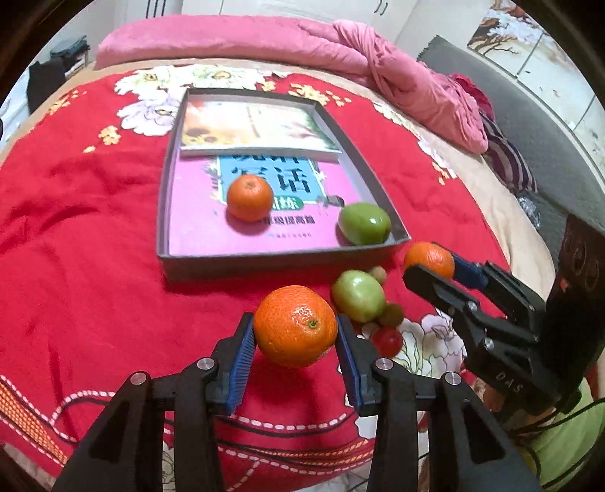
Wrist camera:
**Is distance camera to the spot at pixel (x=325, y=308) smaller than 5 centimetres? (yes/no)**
No

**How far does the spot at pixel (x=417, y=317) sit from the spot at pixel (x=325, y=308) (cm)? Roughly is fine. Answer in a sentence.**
The distance from the spot at pixel (x=325, y=308) to the spot at pixel (x=417, y=317) is 16 centimetres.

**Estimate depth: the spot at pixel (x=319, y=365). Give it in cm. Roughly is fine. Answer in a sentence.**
From where the picture was taken, the spot at pixel (x=319, y=365) is about 17 centimetres away.

